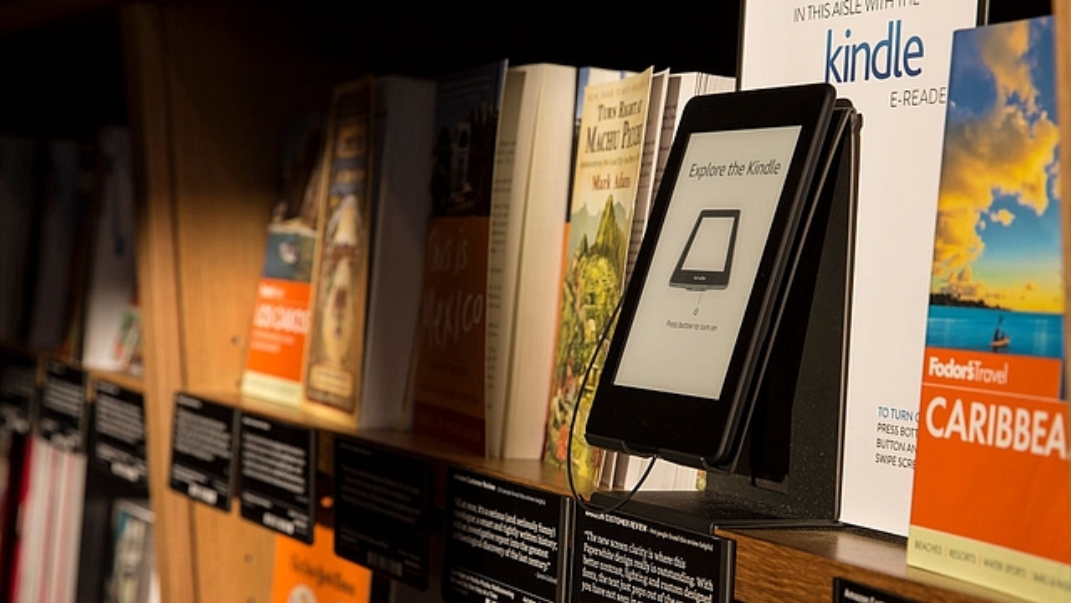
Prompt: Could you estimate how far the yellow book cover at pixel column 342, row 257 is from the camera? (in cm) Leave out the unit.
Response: 130.2

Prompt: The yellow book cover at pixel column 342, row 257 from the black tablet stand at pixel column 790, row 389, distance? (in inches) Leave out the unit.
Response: 18.6

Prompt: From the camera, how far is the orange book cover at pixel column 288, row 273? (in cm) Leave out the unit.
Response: 140.4

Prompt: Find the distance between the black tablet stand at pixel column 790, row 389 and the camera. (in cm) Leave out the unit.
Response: 89.8

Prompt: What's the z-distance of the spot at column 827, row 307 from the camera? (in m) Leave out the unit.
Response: 0.895

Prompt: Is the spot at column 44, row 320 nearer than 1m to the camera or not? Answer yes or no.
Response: no

